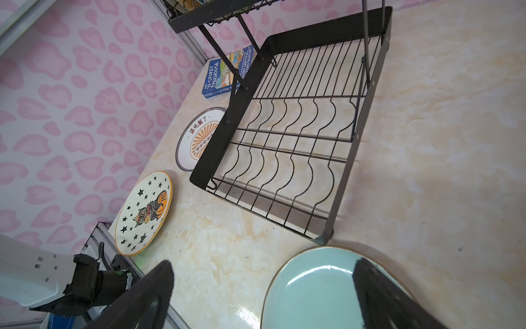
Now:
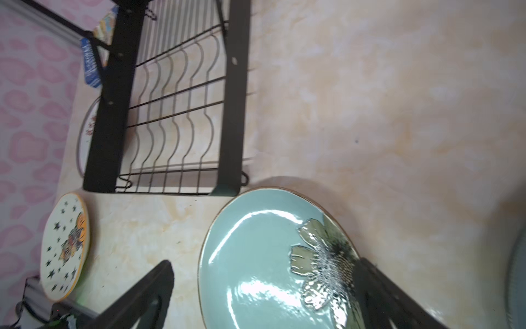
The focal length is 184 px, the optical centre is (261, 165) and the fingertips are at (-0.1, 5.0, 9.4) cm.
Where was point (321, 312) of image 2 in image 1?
out of view
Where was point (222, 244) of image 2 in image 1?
[294, 281]
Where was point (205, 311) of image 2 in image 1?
out of view
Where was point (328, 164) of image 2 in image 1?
[423, 257]
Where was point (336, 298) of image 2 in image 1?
out of view
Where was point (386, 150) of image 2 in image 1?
[493, 273]
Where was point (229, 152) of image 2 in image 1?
[334, 209]
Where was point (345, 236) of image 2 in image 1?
out of view
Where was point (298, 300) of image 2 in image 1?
out of view
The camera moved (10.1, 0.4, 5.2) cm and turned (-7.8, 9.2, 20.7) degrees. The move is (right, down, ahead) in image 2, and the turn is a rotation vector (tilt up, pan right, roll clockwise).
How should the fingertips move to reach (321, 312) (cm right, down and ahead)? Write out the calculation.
Same point in image 1: out of view, so can't triangulate
Depth by eye ≈ 18.2 cm
Right of the camera ≈ 5.9 cm
Down from the camera ≈ 13.6 cm
From the fingertips = (right, down, depth) - fingertips = (5.9, 13.6, 18.2) - (-0.1, 5.0, 9.4) = (6.0, 8.6, 8.8) cm
Would closing now pinch that exact spot? no
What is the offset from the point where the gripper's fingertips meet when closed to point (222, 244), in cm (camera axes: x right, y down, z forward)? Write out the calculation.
Same point in image 1: (294, 281)
Lens distortion: small
With the camera's turn undone = (294, 281) rotated by (7.8, -9.2, -20.7) degrees = (294, 234)
Parallax in x = 294 - 222 = 72 px
Pixels from centre = 294 - 261 = 33 px
Depth = (focal length · move right - pixels from centre · move ahead) / parallax = (184 · 10.1 - 33 · 5.2) / 72 = (1858.4 - 171.6) / 72 = 1686.8 / 72 = 23.4 cm
Right of the camera ≈ -4.9 cm
Down from the camera ≈ 9.4 cm
From the fingertips = (right, down, depth) - fingertips = (-4.9, 9.4, 23.4) - (-0.1, 5.0, 9.4) = (-4.8, 4.4, 14.0) cm
Would closing now pinch that exact spot? no
